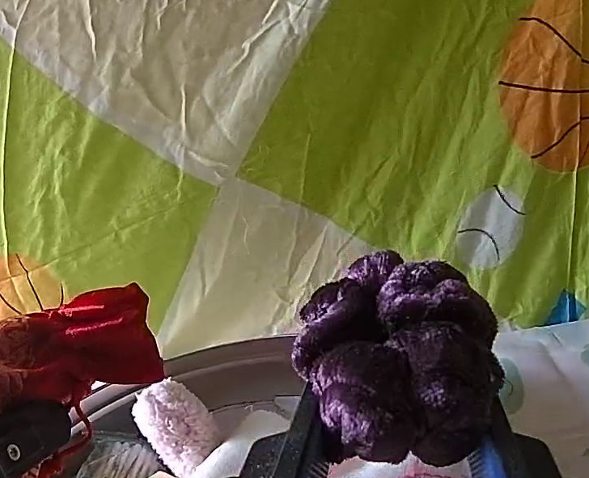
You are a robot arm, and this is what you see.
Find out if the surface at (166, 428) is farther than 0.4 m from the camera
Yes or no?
No
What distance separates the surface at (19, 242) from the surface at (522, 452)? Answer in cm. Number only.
46.8
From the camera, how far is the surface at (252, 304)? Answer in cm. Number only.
44.7
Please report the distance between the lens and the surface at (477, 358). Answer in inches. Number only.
3.7
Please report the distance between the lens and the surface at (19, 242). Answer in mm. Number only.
428
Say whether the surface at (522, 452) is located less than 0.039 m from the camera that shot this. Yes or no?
No
